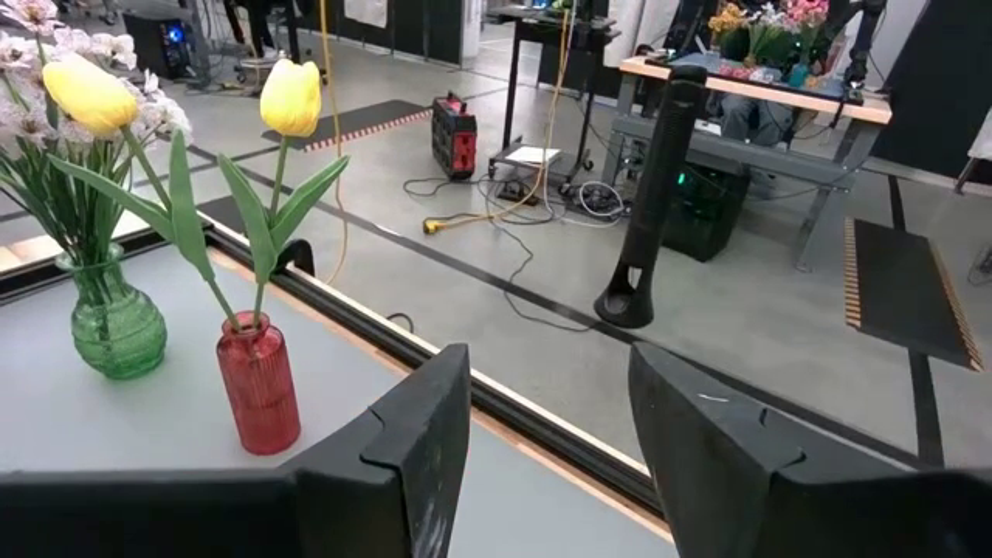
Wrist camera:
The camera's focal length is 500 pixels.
Which of the two, the broad leaf at 301,202 or the red vase at 253,357, is closer to the fingers of the gripper?
[A] the red vase
[B] the broad leaf
Answer:
B
How far above or below the gripper's pointing line is the green stem at 126,130 in the wrist camera image?
[A] 3 cm up
[B] 3 cm down
Answer:
A
In which direction and by how much should the end effector translate sideways to align with the green stem at 126,130?
[A] 25 cm right
[B] 25 cm left
Answer:
B
What is the projected distance from the fingertips to the green stem at 126,130 along the approach direction?
[A] 45 cm
[B] 23 cm
Answer:
B
